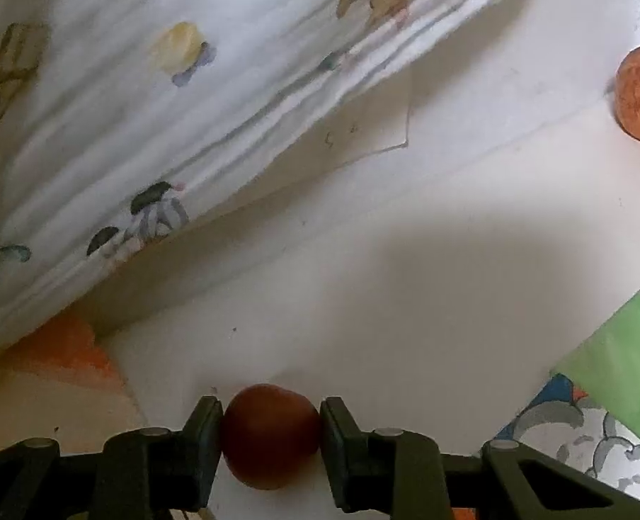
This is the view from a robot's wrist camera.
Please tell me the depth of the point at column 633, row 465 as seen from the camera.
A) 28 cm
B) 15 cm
B
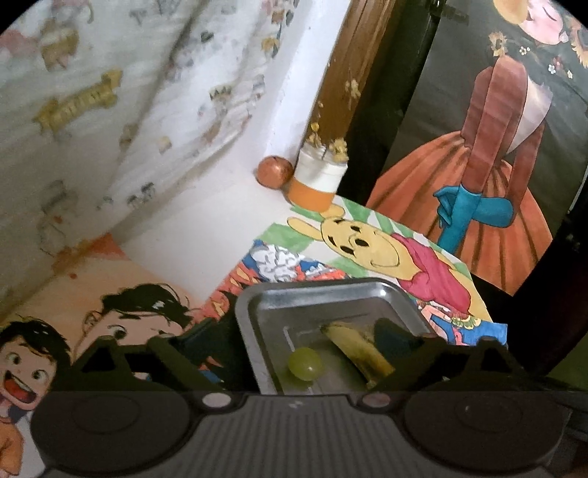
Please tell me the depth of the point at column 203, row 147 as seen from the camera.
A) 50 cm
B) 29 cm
B
